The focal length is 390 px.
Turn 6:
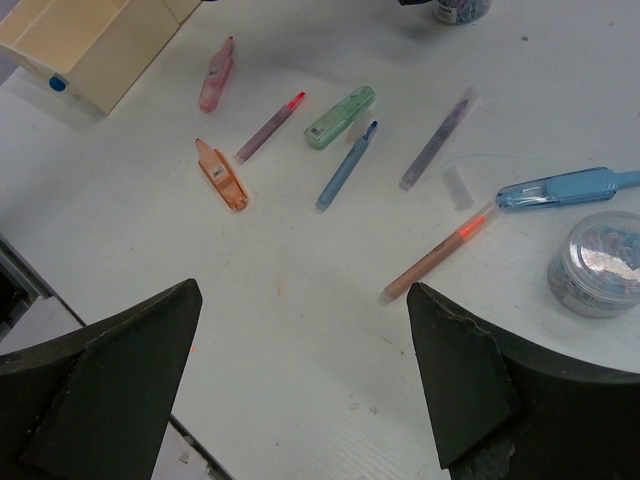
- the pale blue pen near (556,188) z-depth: 31cm.
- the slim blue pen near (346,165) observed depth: 38cm.
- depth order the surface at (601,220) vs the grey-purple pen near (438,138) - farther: The grey-purple pen near (438,138).
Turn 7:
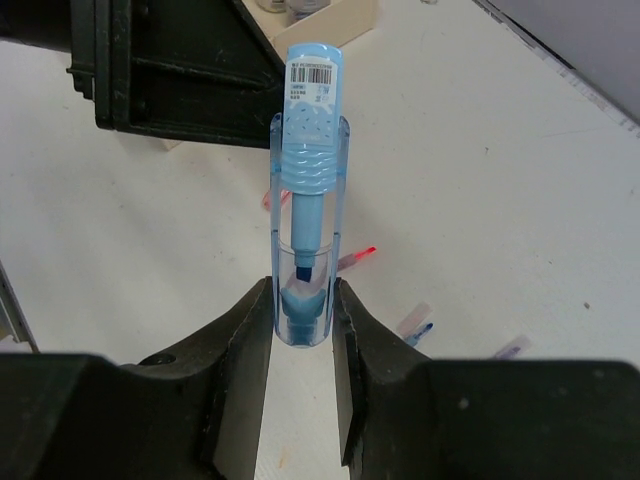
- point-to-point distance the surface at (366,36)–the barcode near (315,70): 48cm.
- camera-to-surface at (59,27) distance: 15cm.
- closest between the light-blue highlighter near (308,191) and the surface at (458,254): The light-blue highlighter near (308,191).
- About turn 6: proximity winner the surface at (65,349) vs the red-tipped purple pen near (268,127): The surface at (65,349).
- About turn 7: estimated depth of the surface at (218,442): 7cm.
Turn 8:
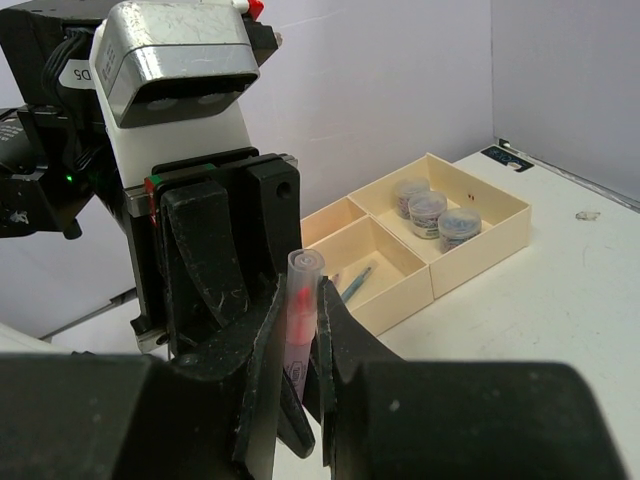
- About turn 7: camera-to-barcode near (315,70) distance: 13cm.
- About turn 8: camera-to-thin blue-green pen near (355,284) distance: 56cm.
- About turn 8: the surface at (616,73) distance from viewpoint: 53cm.
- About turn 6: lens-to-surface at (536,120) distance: 35cm.
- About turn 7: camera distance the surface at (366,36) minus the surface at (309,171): 41cm.
